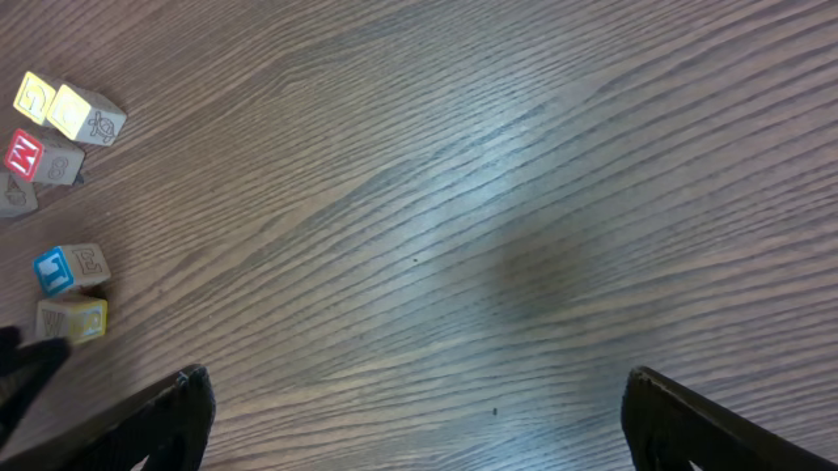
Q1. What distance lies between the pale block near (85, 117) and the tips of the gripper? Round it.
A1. 33 centimetres

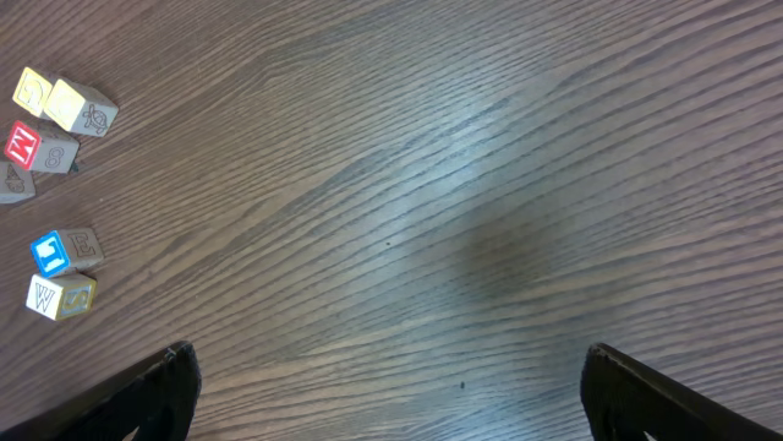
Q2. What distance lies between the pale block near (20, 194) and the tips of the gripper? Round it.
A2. 40 centimetres

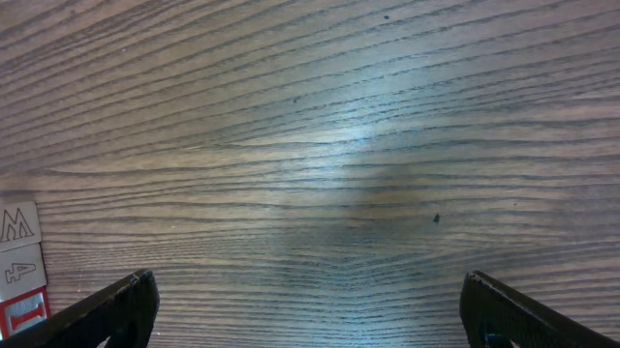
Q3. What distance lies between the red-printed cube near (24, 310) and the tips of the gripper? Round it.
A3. 23 centimetres

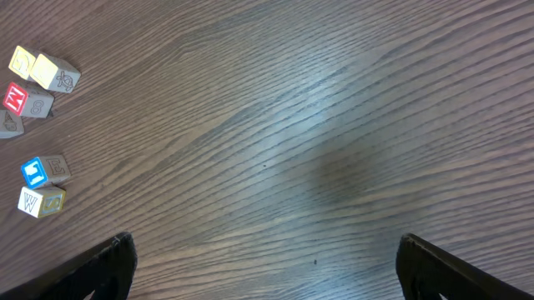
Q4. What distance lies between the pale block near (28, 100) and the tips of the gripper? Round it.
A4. 36 centimetres

